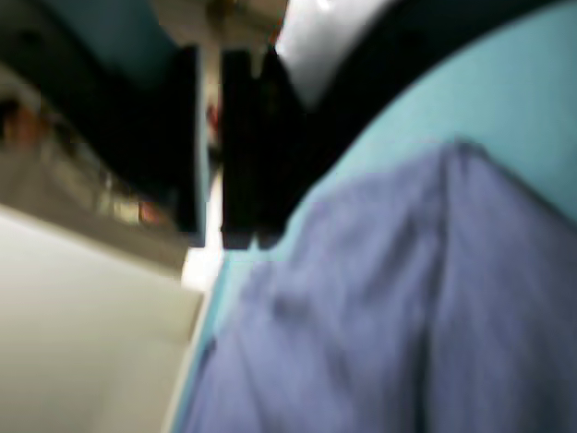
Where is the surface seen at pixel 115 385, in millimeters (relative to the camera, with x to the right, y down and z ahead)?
(-261, 257, 752)

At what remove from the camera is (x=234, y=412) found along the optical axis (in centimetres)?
36.9

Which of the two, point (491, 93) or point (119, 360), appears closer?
point (491, 93)

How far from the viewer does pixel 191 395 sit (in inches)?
23.46

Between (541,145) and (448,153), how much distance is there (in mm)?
38

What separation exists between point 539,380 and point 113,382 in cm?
72.9

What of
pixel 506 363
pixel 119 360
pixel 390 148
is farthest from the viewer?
pixel 119 360

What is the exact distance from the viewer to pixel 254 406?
12.94 inches

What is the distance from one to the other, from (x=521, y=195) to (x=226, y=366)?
34.0 centimetres

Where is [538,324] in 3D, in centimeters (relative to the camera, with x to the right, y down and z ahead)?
(6.4, 2.8, 14.4)

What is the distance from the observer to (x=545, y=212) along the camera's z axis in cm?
15.5

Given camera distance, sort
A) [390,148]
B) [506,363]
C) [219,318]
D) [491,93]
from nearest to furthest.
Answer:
1. [506,363]
2. [491,93]
3. [390,148]
4. [219,318]

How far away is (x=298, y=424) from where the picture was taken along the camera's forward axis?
0.25 m

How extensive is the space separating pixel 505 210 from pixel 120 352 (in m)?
0.72

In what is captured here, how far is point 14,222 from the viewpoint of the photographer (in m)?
0.79

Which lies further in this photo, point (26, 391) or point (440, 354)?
point (26, 391)

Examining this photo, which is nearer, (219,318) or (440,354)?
(440,354)

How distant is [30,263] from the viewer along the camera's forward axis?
775 mm

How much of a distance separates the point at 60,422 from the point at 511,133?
0.74m

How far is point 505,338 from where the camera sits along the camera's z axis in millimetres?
152

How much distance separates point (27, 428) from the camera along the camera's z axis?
691 mm

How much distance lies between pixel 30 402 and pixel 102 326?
14.2 centimetres

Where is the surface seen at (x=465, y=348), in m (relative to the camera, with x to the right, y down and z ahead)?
(0.053, 0.040, 0.166)
